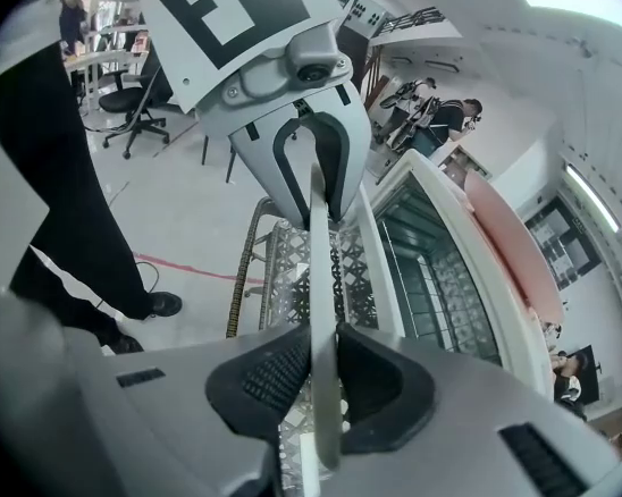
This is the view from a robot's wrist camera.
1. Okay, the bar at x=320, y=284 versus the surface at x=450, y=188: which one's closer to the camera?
the bar at x=320, y=284
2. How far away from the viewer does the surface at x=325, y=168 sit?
15.5 cm
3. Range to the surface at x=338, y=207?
14.8 cm
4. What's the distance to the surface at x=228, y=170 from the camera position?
116.9 cm
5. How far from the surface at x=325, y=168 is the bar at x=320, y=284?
10.8 cm
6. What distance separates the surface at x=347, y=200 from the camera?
14.6 cm
